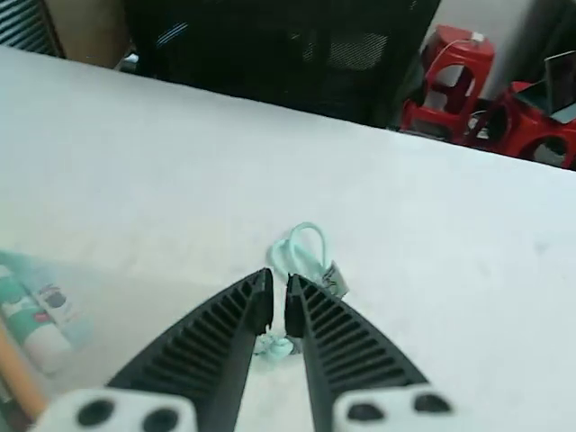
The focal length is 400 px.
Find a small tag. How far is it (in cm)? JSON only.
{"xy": [333, 281], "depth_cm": 30.6}
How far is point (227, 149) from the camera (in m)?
0.423
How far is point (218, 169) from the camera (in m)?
0.400
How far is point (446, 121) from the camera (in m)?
1.711
